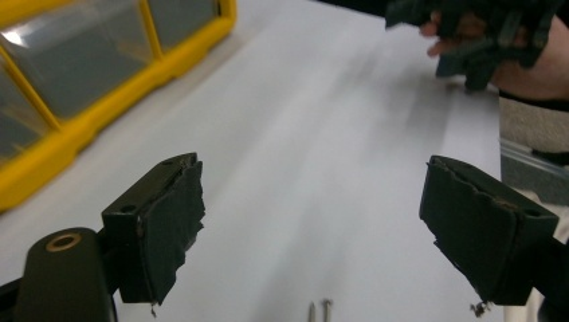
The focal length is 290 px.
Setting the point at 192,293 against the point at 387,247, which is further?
the point at 387,247

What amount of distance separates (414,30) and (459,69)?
24.7cm

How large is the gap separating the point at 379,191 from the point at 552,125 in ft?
5.01

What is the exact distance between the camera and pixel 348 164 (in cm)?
27.1

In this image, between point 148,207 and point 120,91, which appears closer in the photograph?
point 148,207

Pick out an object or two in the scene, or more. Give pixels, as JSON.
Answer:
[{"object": "screws", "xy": [328, 314]}]

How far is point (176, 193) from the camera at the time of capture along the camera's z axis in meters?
0.08

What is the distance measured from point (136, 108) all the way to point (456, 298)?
325 millimetres

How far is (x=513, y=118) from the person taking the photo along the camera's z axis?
1.29 meters

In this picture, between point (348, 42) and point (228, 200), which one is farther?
point (348, 42)

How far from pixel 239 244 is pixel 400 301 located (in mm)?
118

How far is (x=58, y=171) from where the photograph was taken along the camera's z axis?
238mm

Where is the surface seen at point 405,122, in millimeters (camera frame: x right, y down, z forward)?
(130, -41, 311)

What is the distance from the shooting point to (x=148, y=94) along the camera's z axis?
31.1 cm

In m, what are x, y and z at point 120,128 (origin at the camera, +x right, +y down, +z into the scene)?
(-0.158, -0.032, 0.278)

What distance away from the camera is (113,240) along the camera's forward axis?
0.06 metres

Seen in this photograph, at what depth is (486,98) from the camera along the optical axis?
0.34 metres

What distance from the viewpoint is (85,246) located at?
0.202ft
